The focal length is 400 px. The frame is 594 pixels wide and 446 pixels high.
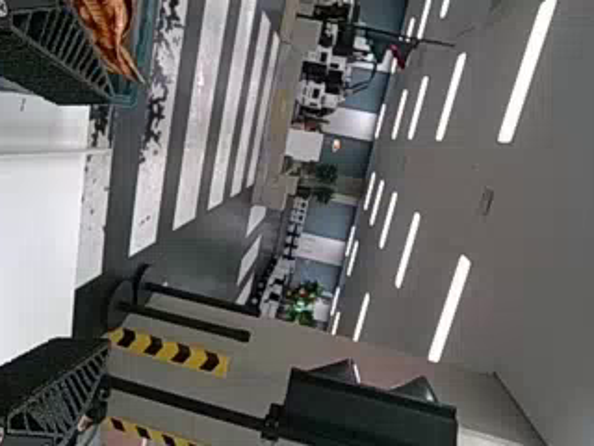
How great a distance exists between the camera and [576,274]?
2529mm

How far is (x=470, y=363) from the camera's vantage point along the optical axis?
3.584 meters

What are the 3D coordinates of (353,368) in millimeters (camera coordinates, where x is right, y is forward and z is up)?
(270, 1991, -711)

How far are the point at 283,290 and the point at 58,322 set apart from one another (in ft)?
36.883

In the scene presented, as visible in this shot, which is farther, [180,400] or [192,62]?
[192,62]

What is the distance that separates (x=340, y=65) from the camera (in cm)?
959.1

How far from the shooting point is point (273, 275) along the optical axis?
11.346 m

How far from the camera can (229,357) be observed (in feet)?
8.443

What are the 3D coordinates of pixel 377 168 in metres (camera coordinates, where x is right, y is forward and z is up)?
(2.391, 12.364, 1.654)

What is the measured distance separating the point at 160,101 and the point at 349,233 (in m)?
13.309

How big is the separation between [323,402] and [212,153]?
275.7 centimetres

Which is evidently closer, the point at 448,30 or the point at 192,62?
the point at 192,62

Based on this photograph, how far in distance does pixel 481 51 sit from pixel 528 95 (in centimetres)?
195.2

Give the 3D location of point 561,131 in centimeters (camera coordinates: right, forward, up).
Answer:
(190.5, 305.9, 66.8)

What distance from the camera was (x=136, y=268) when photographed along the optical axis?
2.705 metres

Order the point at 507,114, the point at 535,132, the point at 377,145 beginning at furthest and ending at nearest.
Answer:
the point at 377,145
the point at 507,114
the point at 535,132

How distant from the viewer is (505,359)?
3067 mm

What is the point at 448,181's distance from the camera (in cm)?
545.6

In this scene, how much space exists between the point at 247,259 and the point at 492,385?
17.212 feet

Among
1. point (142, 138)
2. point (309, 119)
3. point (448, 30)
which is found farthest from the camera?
point (309, 119)

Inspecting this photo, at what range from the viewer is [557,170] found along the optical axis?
2.991m

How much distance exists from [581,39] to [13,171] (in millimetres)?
3768
